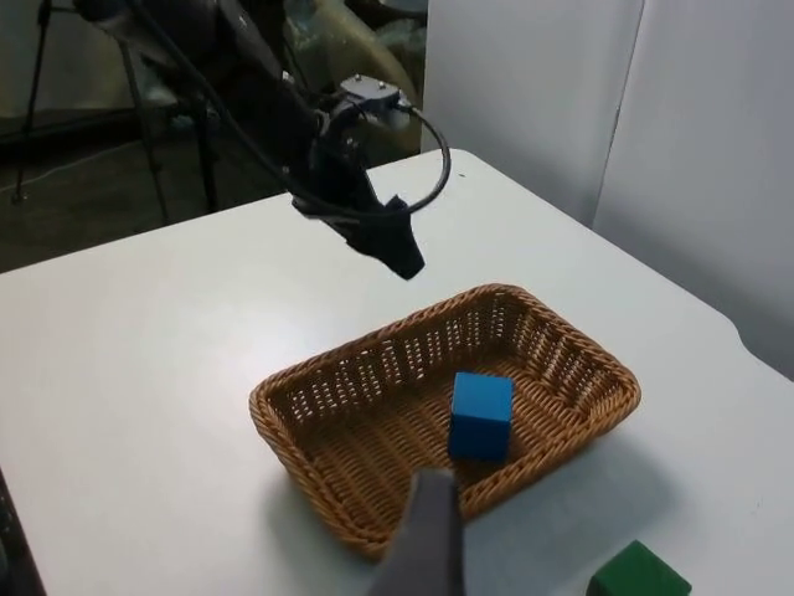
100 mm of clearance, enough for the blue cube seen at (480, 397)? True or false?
true
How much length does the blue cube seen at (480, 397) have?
~70 mm
